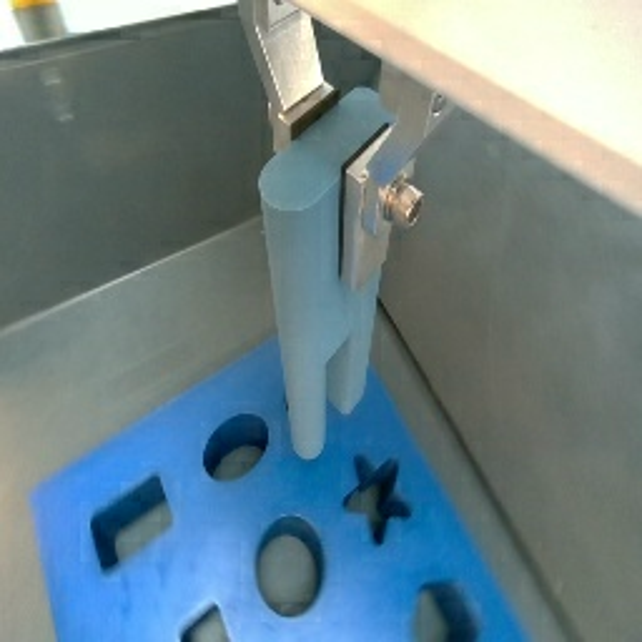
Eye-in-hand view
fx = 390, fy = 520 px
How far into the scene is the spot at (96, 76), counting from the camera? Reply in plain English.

The spot at (96, 76) sits 11.1 in from the camera.

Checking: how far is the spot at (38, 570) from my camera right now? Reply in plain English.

The spot at (38, 570) is at a depth of 10.4 in.

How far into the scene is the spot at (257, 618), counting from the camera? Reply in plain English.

The distance between the lens and the spot at (257, 618) is 8.9 in.

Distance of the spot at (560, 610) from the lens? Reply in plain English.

The spot at (560, 610) sits 11.3 in from the camera.

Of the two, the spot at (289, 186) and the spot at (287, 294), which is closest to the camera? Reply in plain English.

Looking at the spot at (289, 186) and the spot at (287, 294), what sits nearer the lens is the spot at (289, 186).

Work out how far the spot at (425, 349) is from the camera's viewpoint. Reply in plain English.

In camera coordinates, the spot at (425, 349) has a depth of 14.1 in.

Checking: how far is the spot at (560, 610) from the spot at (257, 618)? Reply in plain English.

A string stretched from the spot at (560, 610) to the spot at (257, 618) would measure 8.9 in.

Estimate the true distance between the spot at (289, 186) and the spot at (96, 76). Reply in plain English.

The distance separating the spot at (289, 186) and the spot at (96, 76) is roughly 9.7 in.

